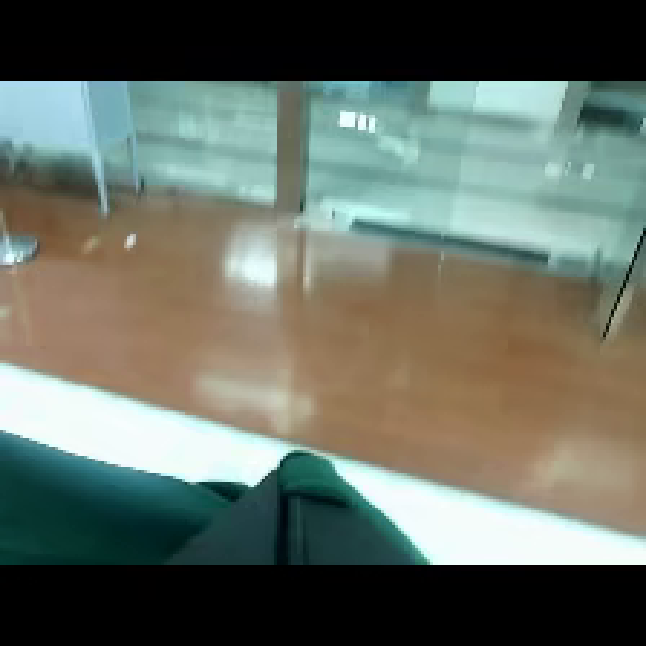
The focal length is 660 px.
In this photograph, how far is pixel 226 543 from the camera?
14.0cm
